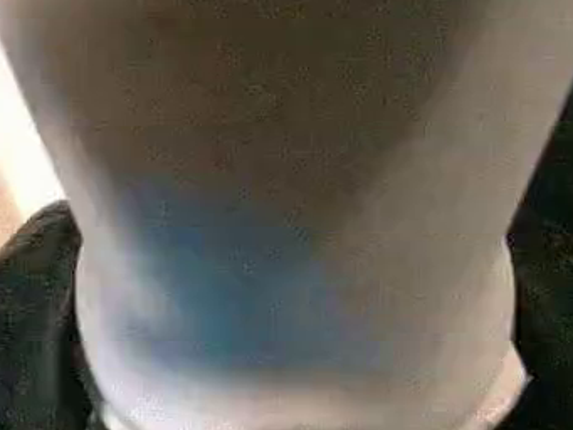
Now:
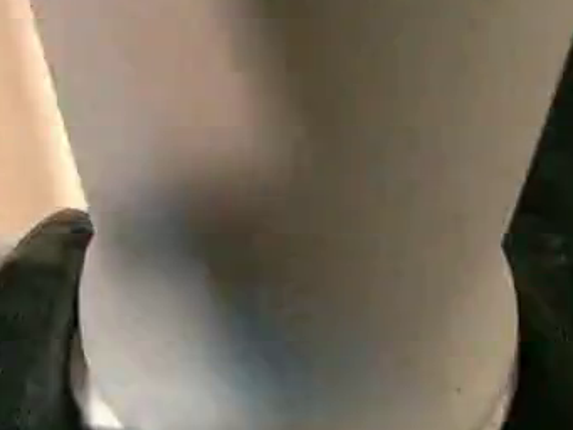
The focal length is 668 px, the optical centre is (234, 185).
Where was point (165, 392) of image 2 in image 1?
moved
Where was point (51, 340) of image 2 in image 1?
on the gripper
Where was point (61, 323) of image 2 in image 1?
on the gripper
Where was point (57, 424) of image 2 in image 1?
on the gripper
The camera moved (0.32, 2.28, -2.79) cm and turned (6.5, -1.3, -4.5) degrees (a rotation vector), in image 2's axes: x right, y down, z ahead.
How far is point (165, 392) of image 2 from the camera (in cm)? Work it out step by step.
Match in image 1: it moved, so can't triangulate
Depth: about 7.0 cm
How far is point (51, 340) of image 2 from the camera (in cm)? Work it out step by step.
Match in image 1: it moves with the camera, so can't triangulate
Depth: about 7.2 cm
